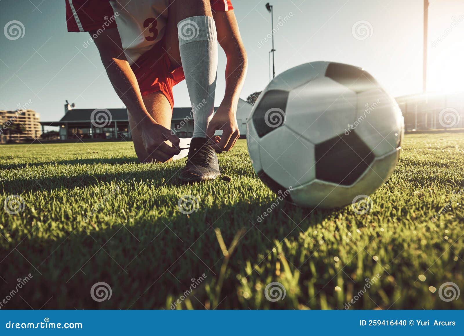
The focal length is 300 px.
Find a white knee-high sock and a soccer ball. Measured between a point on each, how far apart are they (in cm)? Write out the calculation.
White knee-high sock: pixel (199, 67), depth ≈ 73.9 cm
Soccer ball: pixel (324, 134), depth ≈ 44.7 cm
Offset in the image plane ≈ 29.0 cm
Depth offset = 73.9 − 44.7 = 29.2 cm
Total distance = √(offset in the image plane² + depth offset²) = √(29.0² + 29.2²) = 41.2 cm
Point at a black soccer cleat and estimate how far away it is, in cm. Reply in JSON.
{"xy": [200, 161], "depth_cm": 70.4}
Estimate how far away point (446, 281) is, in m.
0.318
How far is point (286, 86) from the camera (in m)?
0.490
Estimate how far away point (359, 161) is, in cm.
45.3
